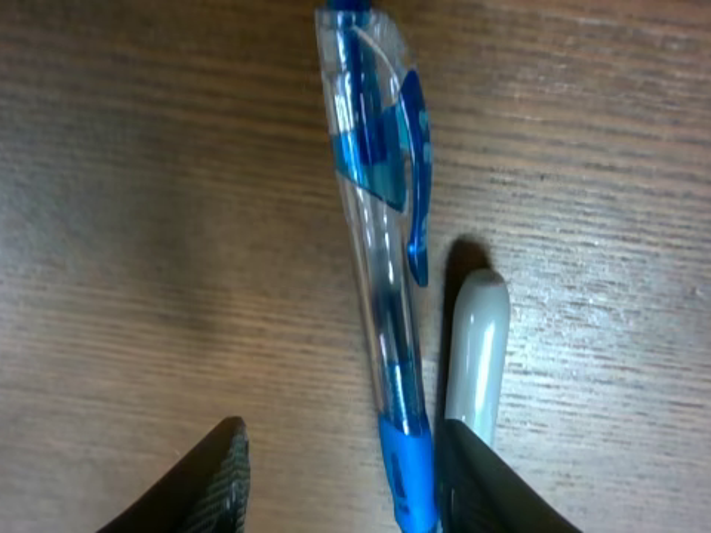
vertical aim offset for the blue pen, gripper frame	6 cm up
